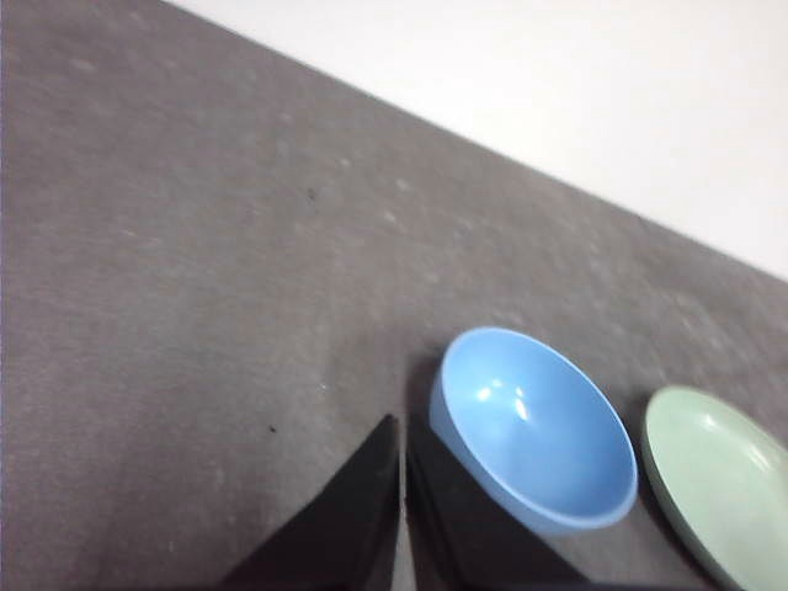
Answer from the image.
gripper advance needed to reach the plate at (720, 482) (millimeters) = 275
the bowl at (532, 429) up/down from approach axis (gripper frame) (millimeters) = down by 149
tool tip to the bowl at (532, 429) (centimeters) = 28
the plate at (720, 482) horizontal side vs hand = right
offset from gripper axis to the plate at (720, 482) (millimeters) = right by 260; down by 234
